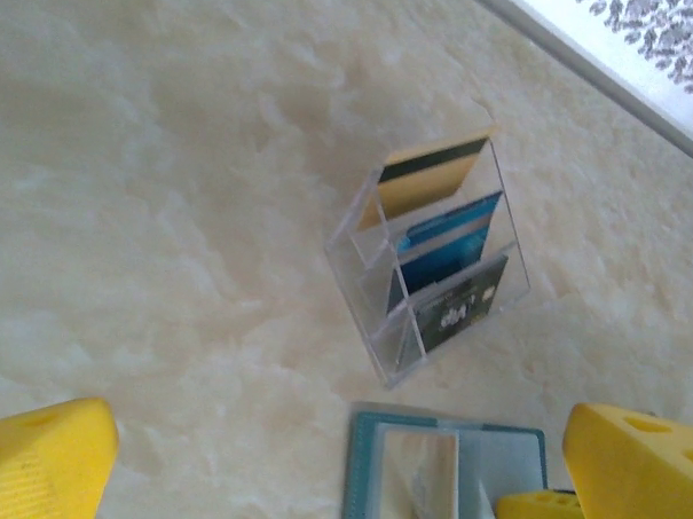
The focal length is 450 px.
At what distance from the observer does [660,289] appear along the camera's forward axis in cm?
46.6

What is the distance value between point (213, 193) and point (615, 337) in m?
0.369

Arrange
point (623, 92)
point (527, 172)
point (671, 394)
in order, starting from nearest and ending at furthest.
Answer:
point (527, 172) < point (671, 394) < point (623, 92)

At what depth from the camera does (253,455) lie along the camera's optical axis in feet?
0.736

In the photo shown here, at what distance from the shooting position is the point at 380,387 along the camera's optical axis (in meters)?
0.271

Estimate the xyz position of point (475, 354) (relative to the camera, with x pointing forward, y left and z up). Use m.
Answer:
(0.316, -0.090, -0.066)

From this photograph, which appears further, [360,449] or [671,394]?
[671,394]

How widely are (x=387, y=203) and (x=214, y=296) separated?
10.5 cm

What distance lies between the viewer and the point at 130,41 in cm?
24.3

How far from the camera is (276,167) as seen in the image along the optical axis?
27.1 cm

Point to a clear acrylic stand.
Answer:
(372, 250)

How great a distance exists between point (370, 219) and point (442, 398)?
0.131 meters

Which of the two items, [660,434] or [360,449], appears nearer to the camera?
[660,434]

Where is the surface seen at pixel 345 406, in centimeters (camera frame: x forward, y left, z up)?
(25.6, 0.1, -8.3)

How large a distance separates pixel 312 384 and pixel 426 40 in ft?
0.955

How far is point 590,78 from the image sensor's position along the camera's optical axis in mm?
509

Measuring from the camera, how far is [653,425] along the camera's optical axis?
0.080m

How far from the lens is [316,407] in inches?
9.74
